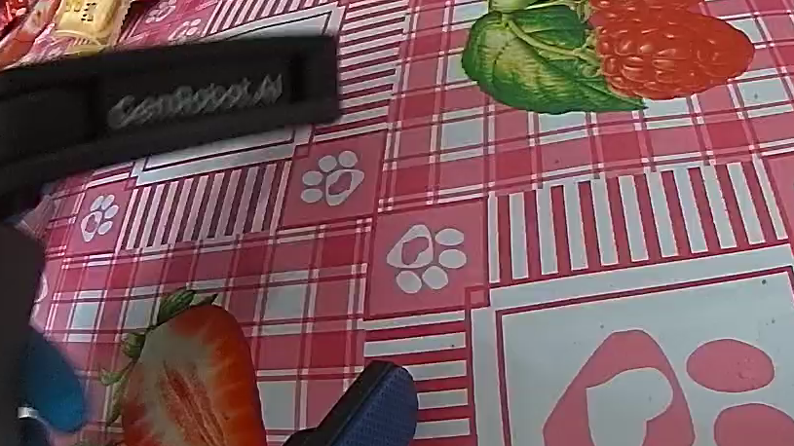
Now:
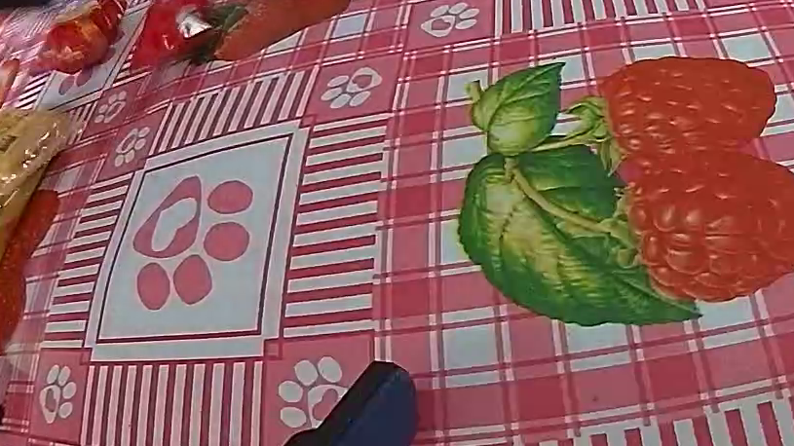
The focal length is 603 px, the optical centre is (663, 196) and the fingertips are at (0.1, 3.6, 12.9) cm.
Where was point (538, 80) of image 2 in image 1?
out of view
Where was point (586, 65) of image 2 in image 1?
out of view
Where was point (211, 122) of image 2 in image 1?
[258, 8]
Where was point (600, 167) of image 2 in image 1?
[575, 18]
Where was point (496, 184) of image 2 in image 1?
[493, 30]
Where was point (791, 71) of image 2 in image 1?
out of view
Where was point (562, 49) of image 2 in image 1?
out of view
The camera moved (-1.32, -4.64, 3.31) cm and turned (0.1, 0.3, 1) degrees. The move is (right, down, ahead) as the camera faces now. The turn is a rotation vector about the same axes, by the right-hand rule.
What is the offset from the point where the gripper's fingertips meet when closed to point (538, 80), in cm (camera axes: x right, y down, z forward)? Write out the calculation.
In image 1: out of view, so can't triangulate
Depth ≈ 16.3 cm
Right of the camera = (x − centre x) × depth / focal length = (538 − 663) × 16.3 / 603 = -3.4 cm
Down from the camera = (y − centre y) × depth / focal length = (80 − 196) × 16.3 / 603 = -3.1 cm
Offset = (right, down, depth) − fingertips = (-3.4, -3.1, 16.3) − (0.1, 3.6, 12.9) = (-3.5, -6.7, 3.4) cm
Would closing now pinch that exact spot? no
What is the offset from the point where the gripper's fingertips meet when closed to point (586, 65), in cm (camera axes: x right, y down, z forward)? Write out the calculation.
In image 1: out of view, so can't triangulate
Depth ≈ 16.6 cm
Right of the camera = (x − centre x) × depth / focal length = (586 − 663) × 16.6 / 603 = -2.1 cm
Down from the camera = (y − centre y) × depth / focal length = (65 − 196) × 16.6 / 603 = -3.6 cm
Offset = (right, down, depth) − fingertips = (-2.1, -3.6, 16.6) − (0.1, 3.6, 12.9) = (-2.2, -7.2, 3.7) cm
Would closing now pinch that exact spot? no
